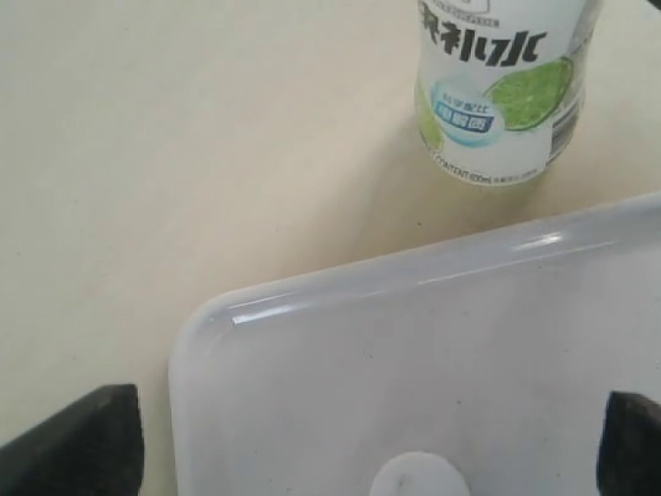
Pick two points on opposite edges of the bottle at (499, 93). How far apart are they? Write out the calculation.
Physical span ~ 5.9 cm
Endpoints: (415, 93), (583, 93)
Span in the image = 583 - 415 = 168 px
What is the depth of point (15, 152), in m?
0.322
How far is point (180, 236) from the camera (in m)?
0.294
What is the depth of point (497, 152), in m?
0.231
